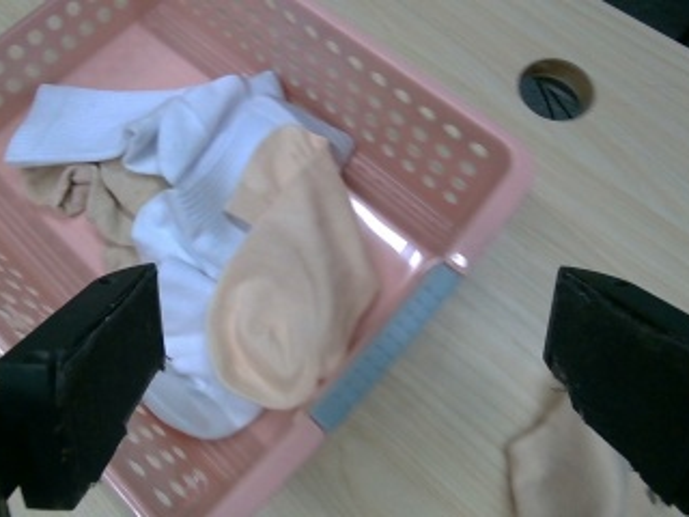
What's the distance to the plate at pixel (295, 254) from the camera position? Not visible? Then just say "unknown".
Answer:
unknown
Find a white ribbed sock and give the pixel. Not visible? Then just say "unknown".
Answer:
(179, 138)
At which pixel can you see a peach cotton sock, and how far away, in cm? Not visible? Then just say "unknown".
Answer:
(291, 285), 23.7 cm
